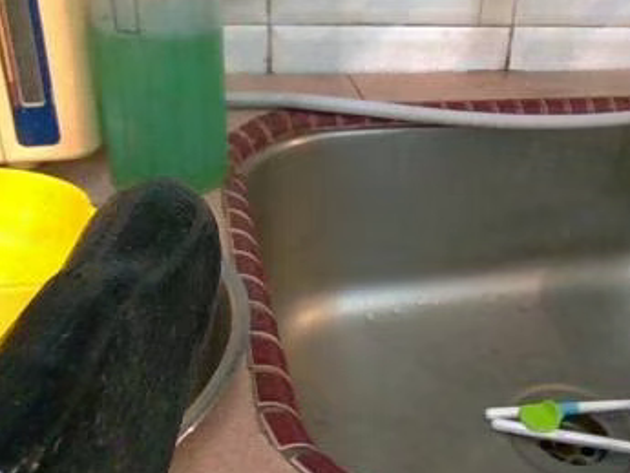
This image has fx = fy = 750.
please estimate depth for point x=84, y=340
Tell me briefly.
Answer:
It's roughly 70 mm from the lens.
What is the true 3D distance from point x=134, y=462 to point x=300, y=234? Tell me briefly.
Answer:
Around 417 mm, point to point.
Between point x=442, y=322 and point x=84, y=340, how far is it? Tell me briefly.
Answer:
About 497 mm.
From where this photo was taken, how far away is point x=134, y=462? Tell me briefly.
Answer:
79 mm.
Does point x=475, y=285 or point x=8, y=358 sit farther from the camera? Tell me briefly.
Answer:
Point x=475, y=285 is deeper.
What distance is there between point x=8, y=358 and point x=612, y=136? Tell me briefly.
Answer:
I get 529 mm.
